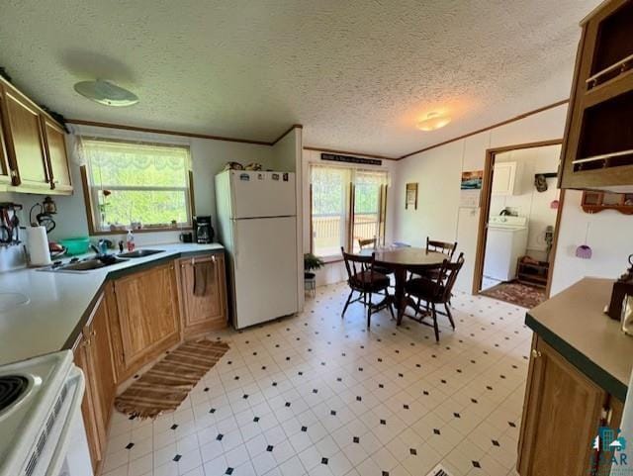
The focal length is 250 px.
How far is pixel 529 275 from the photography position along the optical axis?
168 inches

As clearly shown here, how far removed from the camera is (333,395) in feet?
6.18

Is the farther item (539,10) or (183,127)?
(183,127)

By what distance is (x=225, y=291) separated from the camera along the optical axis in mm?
2771

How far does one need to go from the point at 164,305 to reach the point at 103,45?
1.97m

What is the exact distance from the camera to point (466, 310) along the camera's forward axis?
327 centimetres

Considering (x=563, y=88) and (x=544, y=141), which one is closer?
(x=563, y=88)

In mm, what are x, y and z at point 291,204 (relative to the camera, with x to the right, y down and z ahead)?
(-286, -382, 2836)

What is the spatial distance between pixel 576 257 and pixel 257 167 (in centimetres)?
362

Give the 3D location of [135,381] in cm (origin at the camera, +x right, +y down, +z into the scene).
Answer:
(-146, 116, 202)

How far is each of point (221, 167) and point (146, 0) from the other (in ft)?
6.74

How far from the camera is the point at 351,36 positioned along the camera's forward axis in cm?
155

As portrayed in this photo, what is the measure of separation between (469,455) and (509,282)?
3.76 metres

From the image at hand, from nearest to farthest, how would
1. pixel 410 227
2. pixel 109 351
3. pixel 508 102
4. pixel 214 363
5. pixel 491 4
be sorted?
pixel 491 4
pixel 109 351
pixel 214 363
pixel 508 102
pixel 410 227

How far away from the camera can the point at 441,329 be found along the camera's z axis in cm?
282

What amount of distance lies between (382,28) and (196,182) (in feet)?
8.11

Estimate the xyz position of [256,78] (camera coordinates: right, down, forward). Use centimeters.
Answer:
(-46, -122, 191)

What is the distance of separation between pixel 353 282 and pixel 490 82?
7.68 ft

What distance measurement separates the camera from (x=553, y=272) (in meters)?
2.89

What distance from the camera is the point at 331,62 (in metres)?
1.80

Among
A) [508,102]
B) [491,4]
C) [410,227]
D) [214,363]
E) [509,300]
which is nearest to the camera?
[491,4]

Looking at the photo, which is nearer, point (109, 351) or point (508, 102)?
point (109, 351)

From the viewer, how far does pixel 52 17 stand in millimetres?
1222
